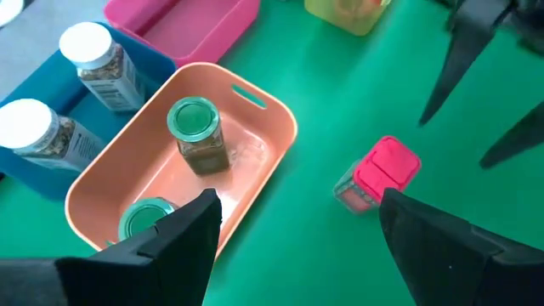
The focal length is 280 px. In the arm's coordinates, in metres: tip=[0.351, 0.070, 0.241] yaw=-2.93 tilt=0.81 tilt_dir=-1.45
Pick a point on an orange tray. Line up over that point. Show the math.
Orange tray: pixel (276, 127)
Spot straight below the gripper: (265, 260)
Gap right in the image ≈ 0.007 m
Gap up in the image ≈ 0.140 m
Image right, in the arm's axes = (cos(yaw), sin(yaw)) = (cos(-2.93), sin(-2.93)) = (-0.978, -0.210)
Image up, in the arm's axes = (-sin(yaw), cos(yaw)) = (0.210, -0.978)
Move = gap right · image right + gap up · image up = 0.007 · (-0.978, -0.210) + 0.140 · (0.210, -0.978) = (0.023, -0.138) m
New position = tip + move = (0.351, 0.070) + (0.023, -0.138) = (0.374, -0.068) m
Distance to move = √(0.023² + (-0.138)²) = 0.140 m
Lined up to begin with (within 0.02 m)? 0.140 ≥ 0.02, so no
